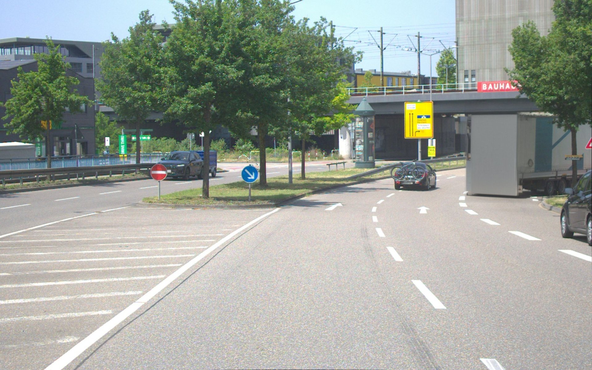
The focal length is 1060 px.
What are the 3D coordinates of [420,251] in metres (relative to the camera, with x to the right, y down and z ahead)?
(2.36, 1.29, 19.68)

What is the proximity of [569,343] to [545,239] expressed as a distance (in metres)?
14.4

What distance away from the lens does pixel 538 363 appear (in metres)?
8.39

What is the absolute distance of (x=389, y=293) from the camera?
13.0 meters

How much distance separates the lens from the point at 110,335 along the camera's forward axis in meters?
9.41

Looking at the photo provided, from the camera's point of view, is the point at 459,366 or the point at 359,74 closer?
the point at 459,366

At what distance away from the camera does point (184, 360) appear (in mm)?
8281

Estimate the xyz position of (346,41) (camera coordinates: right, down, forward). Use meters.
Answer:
(2.55, -6.75, 51.25)

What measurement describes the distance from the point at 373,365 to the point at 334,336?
1384 mm

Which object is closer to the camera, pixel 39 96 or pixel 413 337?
pixel 413 337

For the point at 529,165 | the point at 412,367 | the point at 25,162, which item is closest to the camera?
the point at 412,367

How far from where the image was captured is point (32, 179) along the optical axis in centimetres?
4682

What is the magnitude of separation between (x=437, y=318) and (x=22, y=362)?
4545 millimetres

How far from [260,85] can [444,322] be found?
85.6 ft

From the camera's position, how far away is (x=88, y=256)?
17.1 m

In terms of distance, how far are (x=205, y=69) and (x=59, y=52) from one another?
16.9 meters

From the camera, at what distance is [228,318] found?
10677mm

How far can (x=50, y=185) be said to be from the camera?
153ft

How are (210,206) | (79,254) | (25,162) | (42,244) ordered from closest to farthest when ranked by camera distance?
(79,254)
(42,244)
(210,206)
(25,162)

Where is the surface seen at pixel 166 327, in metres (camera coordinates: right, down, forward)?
(-1.19, 1.36, 9.90)

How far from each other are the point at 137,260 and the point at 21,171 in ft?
96.7

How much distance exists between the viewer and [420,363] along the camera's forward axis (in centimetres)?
836

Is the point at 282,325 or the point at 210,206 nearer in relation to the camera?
the point at 282,325
